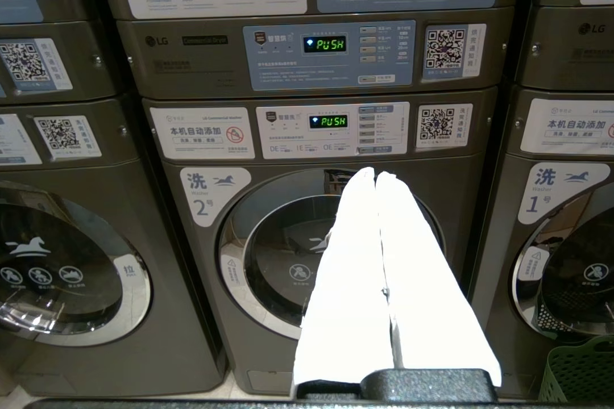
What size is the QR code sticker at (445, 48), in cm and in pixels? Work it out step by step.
Actual span ≈ 6.0 cm
Endpoints: (445, 29), (445, 67)
Span in the image = 67 - 29 = 38 px
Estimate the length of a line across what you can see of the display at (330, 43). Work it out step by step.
Actual span ≈ 6.9 cm
Endpoints: (303, 44), (346, 43)
Span in the image = sqrt((346 - 303)^2 + (44 - 43)^2) = 43 px
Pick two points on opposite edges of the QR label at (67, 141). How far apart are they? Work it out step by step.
Actual span ≈ 8.5 cm
Endpoints: (67, 116), (68, 158)
Span in the image = sqrt((68 - 67)^2 + (158 - 116)^2) = 42 px
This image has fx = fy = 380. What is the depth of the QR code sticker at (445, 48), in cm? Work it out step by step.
Distance = focal length * actual span / span in the image = 380 * 6.0 / 38 = 60.0 cm
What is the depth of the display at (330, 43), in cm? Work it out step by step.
Distance = focal length * actual span / span in the image = 380 * 6.9 / 43 = 61.0 cm
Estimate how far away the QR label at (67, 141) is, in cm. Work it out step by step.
Distance = focal length * actual span / span in the image = 380 * 8.5 / 42 = 76.9 cm
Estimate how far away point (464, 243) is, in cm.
90.4
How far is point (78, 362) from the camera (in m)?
1.141
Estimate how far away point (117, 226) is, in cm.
85.9
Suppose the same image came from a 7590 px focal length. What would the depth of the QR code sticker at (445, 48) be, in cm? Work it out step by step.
Distance = focal length * actual span / span in the image = 7590 * 6.0 / 38 = 1198.4 cm
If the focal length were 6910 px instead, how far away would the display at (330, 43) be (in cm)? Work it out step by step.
Distance = focal length * actual span / span in the image = 6910 * 6.9 / 43 = 1108.8 cm
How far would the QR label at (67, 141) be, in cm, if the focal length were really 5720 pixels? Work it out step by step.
Distance = focal length * actual span / span in the image = 5720 * 8.5 / 42 = 1157.6 cm
